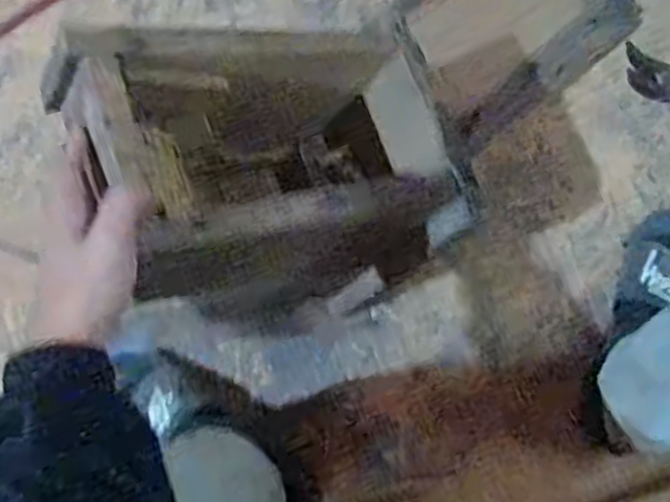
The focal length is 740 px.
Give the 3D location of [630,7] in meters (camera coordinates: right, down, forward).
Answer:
(0.360, -0.294, 0.820)

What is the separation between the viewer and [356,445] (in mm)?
791

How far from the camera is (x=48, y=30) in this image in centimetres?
90.5

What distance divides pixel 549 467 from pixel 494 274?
19.3 centimetres

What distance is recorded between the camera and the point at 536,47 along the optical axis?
79.8 centimetres

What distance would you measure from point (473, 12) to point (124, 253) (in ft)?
1.759

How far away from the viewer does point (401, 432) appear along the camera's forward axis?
79.0 centimetres

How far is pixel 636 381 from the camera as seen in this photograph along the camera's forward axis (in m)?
0.613

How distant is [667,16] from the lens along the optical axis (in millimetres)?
851

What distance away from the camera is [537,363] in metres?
0.768

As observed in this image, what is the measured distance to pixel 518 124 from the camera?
0.800m

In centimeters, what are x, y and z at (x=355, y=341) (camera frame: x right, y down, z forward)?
(2.6, 8.8, 80.0)

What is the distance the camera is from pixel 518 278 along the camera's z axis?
0.788 m

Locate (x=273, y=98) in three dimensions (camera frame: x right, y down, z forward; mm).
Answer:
(-54, -143, 680)
